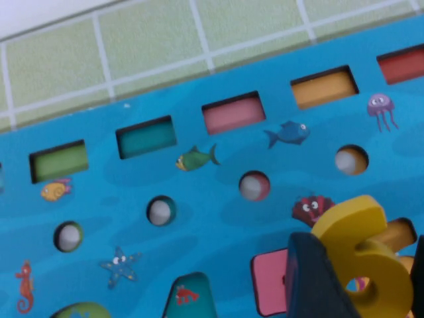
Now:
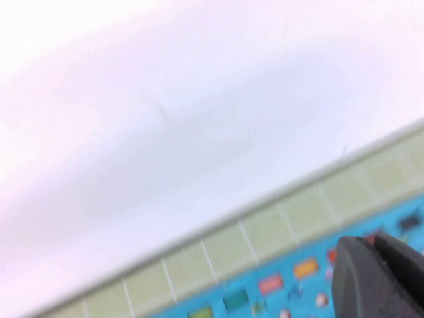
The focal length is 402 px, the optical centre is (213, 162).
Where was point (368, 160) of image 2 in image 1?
out of view
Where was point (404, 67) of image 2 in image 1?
out of view
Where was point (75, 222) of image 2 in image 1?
out of view
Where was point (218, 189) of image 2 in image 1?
out of view
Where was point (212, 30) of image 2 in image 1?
out of view
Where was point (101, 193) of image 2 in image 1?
out of view
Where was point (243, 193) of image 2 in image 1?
out of view
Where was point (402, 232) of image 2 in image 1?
out of view
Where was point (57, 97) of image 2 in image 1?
out of view
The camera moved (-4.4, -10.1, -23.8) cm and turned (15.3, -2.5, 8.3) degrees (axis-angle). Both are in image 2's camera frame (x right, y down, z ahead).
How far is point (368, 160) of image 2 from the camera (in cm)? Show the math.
In image 1: out of view, so can't triangulate
Depth by eye ≈ 47.9 cm
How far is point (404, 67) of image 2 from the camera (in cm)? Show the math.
In image 1: out of view, so can't triangulate
Depth by eye ≈ 51.7 cm
